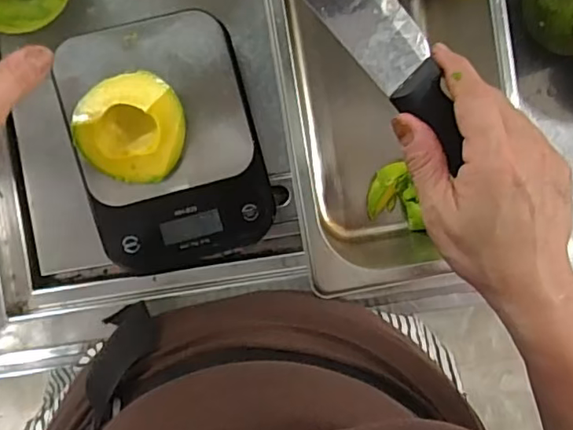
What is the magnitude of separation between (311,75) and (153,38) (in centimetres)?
13.3

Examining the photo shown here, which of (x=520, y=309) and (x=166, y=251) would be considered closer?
(x=520, y=309)

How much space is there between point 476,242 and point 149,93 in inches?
9.87

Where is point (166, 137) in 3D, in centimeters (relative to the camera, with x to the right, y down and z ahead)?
(-8.8, -5.7, 41.9)

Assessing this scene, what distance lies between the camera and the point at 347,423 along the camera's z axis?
27.5 cm

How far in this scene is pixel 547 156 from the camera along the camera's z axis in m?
0.277

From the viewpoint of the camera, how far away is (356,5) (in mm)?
283

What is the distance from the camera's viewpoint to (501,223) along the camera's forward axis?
0.268 m

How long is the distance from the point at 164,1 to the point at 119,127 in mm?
133

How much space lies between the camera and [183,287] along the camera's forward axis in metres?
0.472

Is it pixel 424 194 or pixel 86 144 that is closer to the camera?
pixel 424 194

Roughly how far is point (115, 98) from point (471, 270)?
0.881ft

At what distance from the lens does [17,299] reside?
47.0 cm

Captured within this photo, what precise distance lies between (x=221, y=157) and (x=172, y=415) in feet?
0.751

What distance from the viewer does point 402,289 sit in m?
0.479

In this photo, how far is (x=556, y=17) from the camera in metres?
0.426

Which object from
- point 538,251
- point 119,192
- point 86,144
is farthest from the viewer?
point 119,192

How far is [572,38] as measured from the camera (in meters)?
0.430

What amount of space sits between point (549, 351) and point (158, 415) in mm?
199

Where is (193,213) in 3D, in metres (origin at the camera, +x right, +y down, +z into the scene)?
(-0.076, -0.001, 0.471)

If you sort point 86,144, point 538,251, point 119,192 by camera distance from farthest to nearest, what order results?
point 119,192
point 86,144
point 538,251

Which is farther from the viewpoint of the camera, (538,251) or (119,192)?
(119,192)

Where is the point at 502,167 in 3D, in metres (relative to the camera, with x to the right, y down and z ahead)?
(0.103, -0.023, 0.264)
